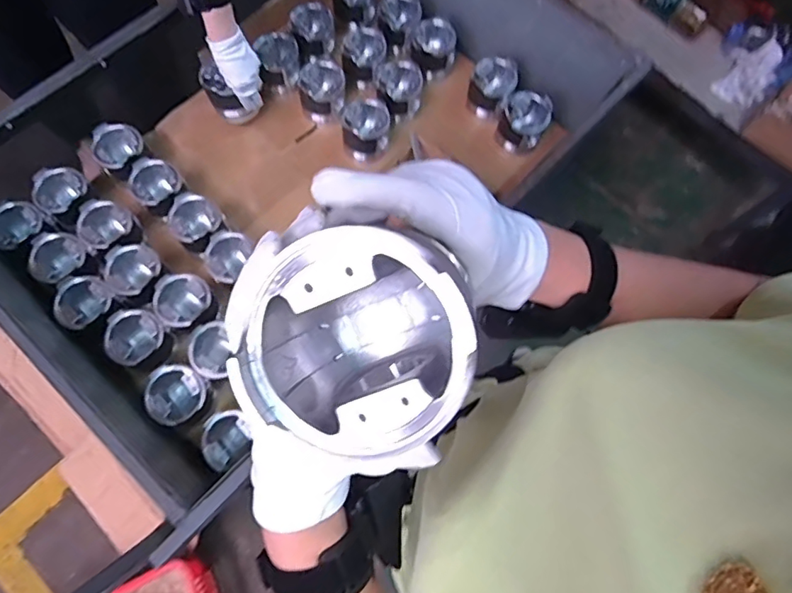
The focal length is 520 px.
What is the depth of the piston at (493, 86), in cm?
113.3
